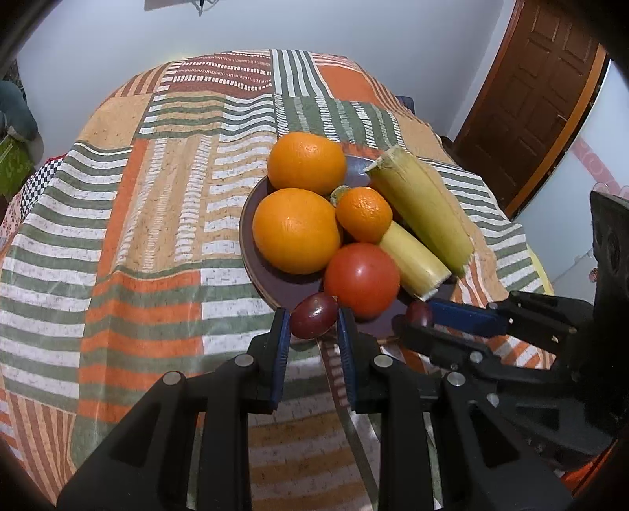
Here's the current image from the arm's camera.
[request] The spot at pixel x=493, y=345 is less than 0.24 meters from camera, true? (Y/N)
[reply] Y
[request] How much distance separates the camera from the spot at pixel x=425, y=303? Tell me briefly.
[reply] Close to 0.138 meters.
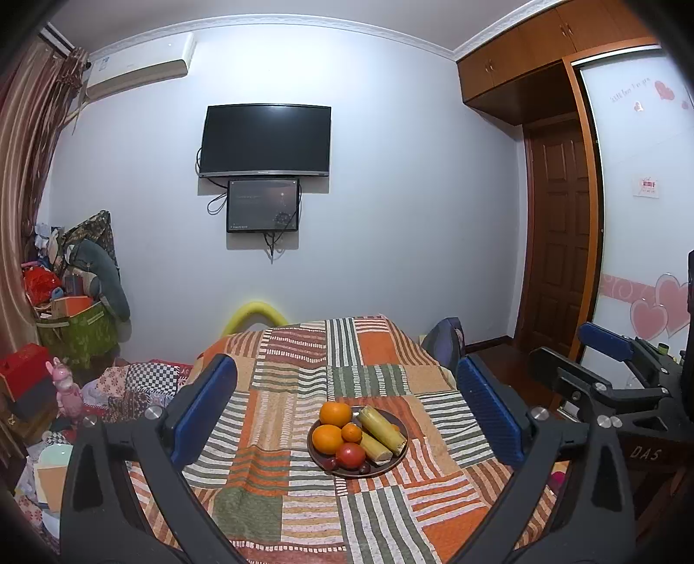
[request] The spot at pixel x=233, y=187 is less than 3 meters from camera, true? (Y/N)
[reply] Y
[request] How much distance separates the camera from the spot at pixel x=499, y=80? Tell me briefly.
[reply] Close to 1.175 meters.
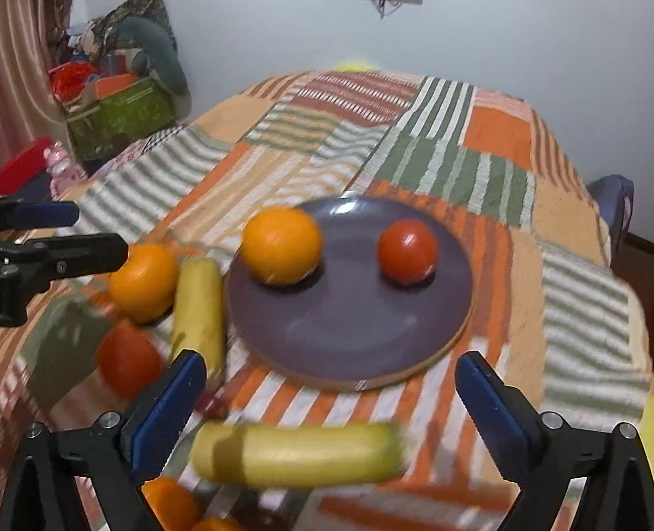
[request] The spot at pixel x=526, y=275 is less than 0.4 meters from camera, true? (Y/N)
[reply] Y
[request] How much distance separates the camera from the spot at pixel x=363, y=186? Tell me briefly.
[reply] Close to 0.340 meters.
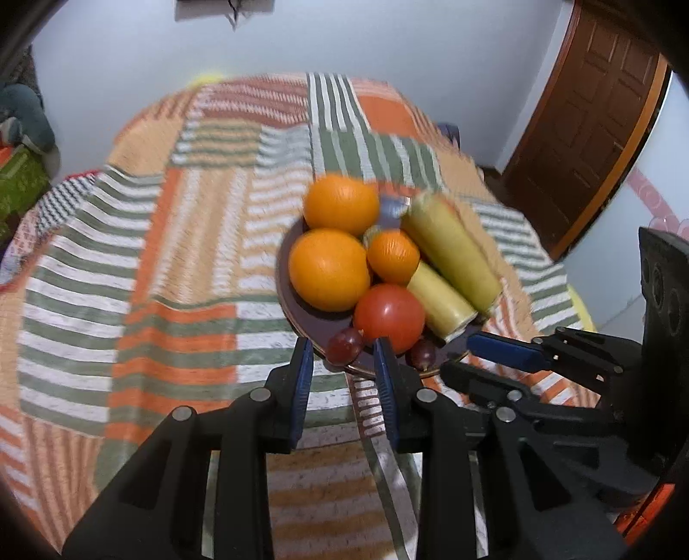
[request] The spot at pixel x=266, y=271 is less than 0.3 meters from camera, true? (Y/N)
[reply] Y
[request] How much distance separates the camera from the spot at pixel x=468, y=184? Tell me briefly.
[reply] Close to 0.415 meters.
